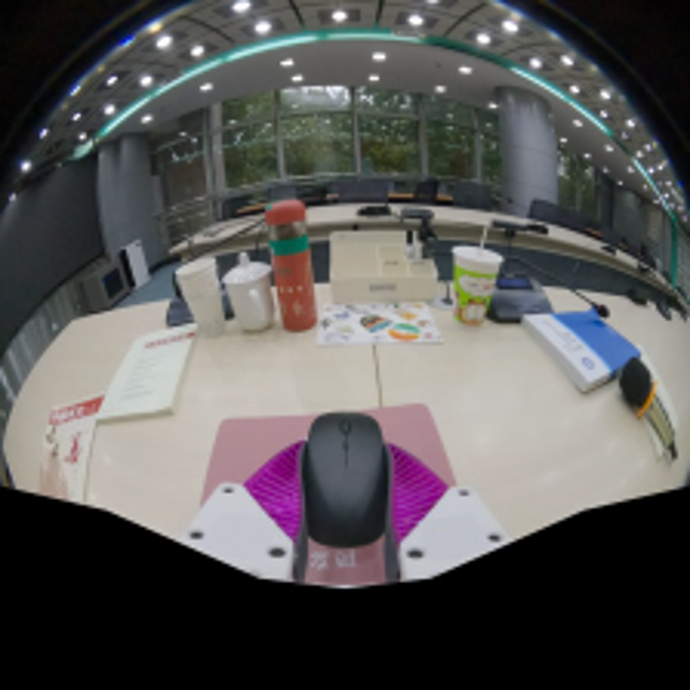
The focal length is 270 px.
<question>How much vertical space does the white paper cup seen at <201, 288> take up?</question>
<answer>0.140m</answer>
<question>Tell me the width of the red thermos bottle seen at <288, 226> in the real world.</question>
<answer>0.066m</answer>
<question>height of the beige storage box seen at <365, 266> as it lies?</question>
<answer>0.110m</answer>
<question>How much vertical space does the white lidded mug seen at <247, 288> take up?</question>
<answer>0.119m</answer>
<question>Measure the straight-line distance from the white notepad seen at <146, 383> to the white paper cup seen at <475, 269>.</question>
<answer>0.577m</answer>
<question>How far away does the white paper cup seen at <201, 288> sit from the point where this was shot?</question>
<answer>0.426m</answer>
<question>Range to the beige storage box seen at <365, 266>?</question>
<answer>0.555m</answer>
